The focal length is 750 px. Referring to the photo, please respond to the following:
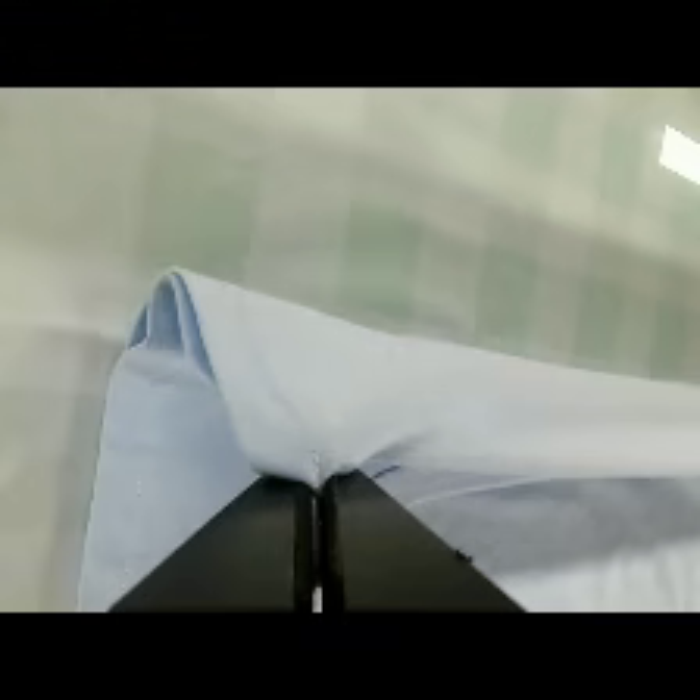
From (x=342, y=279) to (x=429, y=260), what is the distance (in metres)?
0.046

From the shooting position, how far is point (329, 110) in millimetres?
260

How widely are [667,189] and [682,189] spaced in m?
0.018

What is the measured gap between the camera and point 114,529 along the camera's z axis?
0.709 ft

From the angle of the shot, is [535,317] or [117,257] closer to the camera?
[117,257]

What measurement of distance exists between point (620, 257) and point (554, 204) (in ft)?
0.210

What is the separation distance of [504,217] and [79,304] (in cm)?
19.1

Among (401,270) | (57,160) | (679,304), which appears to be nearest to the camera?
(57,160)

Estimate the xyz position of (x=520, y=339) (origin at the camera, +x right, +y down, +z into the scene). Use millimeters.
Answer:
(87, -10, 338)

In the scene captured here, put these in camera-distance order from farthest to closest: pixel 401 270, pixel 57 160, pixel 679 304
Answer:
pixel 679 304 → pixel 401 270 → pixel 57 160

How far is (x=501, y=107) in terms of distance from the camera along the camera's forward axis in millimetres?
317

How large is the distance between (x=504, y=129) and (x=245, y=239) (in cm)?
14.1

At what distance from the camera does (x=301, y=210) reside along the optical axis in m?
0.255

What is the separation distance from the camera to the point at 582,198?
361 mm

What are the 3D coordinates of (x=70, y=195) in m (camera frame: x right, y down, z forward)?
(-0.070, -0.046, 0.206)

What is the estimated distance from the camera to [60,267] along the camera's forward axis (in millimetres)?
206

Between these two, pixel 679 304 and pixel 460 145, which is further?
pixel 679 304

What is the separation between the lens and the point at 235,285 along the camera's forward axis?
24.1cm

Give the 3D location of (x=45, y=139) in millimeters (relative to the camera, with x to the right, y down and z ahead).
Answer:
(-75, -60, 201)

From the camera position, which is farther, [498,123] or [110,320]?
[498,123]

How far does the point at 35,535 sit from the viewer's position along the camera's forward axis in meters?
0.207

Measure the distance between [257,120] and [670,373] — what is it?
302 millimetres

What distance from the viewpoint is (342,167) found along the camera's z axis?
26.5cm
